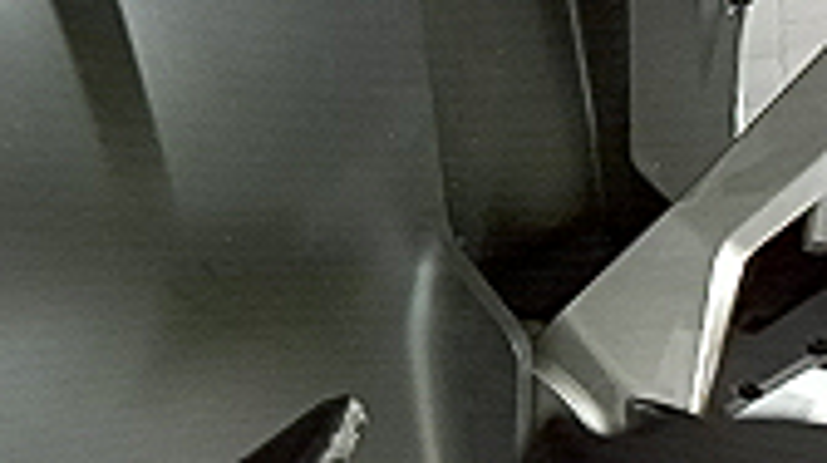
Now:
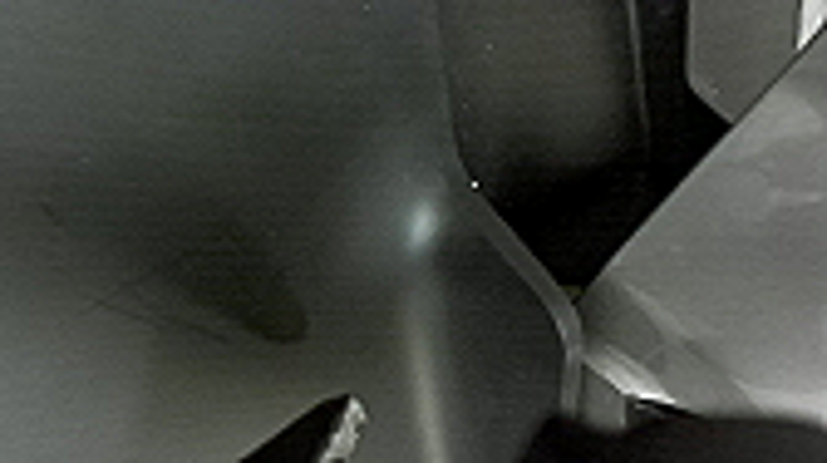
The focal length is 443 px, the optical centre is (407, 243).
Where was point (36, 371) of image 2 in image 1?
[192, 363]
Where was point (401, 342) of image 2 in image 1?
[405, 355]
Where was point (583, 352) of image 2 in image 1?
[532, 366]
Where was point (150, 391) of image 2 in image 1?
[249, 379]
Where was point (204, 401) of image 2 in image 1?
[279, 388]
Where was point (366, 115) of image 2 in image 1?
[388, 202]
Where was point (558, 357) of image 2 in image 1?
[513, 369]
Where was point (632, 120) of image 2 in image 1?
[591, 186]
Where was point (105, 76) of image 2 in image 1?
[242, 190]
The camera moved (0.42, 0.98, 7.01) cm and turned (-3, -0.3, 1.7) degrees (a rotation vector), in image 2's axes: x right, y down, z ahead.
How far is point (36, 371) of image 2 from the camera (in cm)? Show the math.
In image 1: (192, 363)
Lens distortion: small
Corrected for the turn = (192, 363) rotated by (3, 0.3, -1.7) degrees = (201, 344)
Disparity in x = 201 - 36 = 165 px
Pixels from centre = 201 - 407 = -206 px
Depth = (focal length * move right - pixels from centre * move ahead) / disparity = (443 * 0.42 - (-206) * 7.01) / 165 = (186.06 - (-1444.06)) / 165 = 1630.12 / 165 = 9.9 cm
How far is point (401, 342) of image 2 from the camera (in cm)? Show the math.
In image 1: (405, 355)
Lens distortion: small
Corrected for the turn = (405, 355) rotated by (3, 0.3, -1.7) degrees = (410, 331)
Disparity in y = 331 - 342 = -11 px
Pixels from centre = 331 - 243 = 88 px
Depth = (focal length * move down - pixels from centre * move ahead) / disparity = (443 * 0.98 - 88 * 7.01) / (-11) = (434.14 - 616.88) / (-11) = -182.74 / (-11) = 16.6 cm
